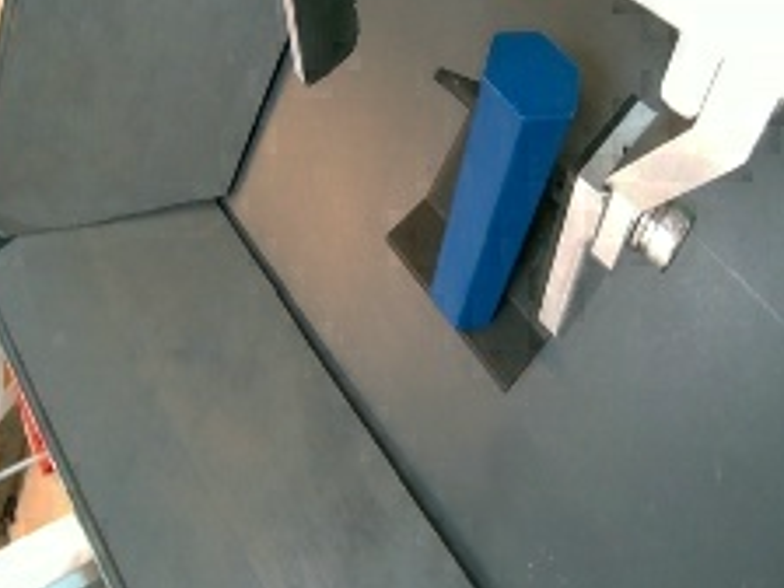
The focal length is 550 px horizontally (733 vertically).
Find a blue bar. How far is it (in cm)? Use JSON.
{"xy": [526, 106], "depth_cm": 25.0}
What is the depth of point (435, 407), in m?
0.434
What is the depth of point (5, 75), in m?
0.461
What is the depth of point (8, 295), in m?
0.501
